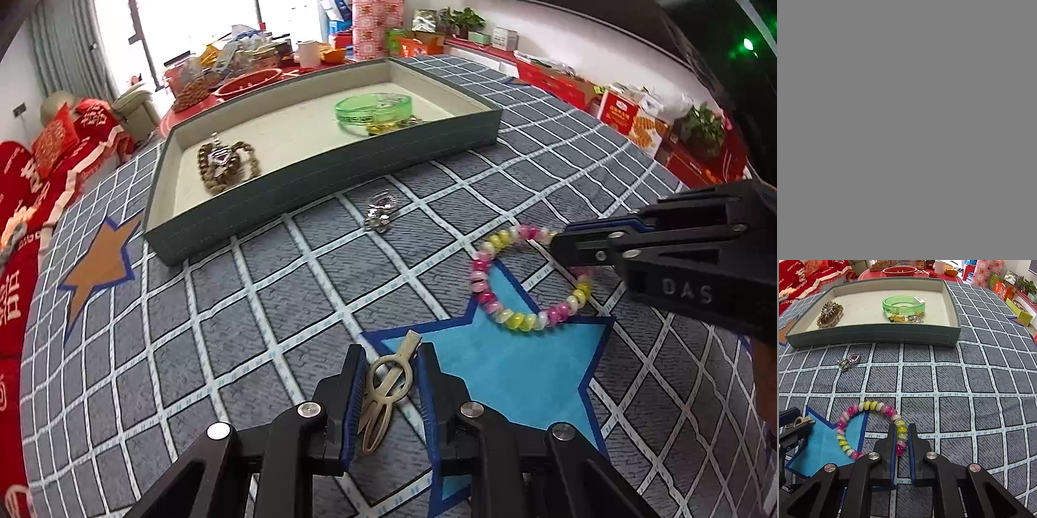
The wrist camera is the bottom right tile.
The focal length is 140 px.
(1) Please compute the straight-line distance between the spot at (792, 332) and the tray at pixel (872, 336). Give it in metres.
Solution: ~0.176 metres
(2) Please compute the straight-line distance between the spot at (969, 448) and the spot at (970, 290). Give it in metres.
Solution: ~0.401 metres
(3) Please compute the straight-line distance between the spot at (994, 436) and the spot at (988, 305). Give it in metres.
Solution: ~0.316 metres
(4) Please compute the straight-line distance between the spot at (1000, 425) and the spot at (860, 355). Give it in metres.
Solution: ~0.196 metres
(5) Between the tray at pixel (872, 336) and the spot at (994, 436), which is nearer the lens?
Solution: the spot at (994, 436)
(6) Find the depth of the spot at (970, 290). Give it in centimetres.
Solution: ~30.5 centimetres
